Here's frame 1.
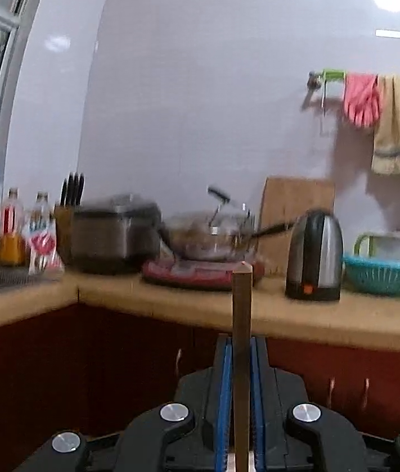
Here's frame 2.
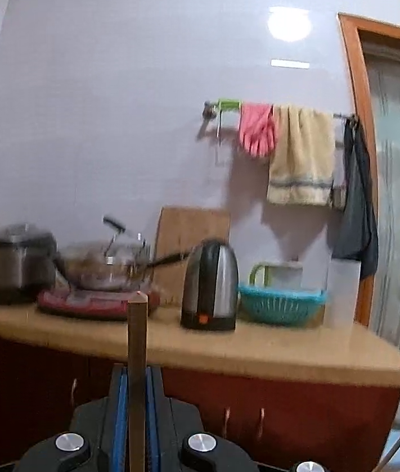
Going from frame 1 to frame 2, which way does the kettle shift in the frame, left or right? Left
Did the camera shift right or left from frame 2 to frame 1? Left
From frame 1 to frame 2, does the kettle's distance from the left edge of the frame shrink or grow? Shrink
